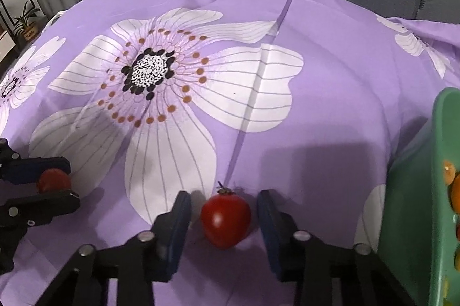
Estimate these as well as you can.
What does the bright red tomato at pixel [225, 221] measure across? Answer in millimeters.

Roughly 29 mm

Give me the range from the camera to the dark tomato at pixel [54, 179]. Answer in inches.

Roughly 3.9 in

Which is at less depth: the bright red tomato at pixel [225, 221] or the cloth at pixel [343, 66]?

The bright red tomato

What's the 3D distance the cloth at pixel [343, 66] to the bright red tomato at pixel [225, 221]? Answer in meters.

Roughly 0.148 m

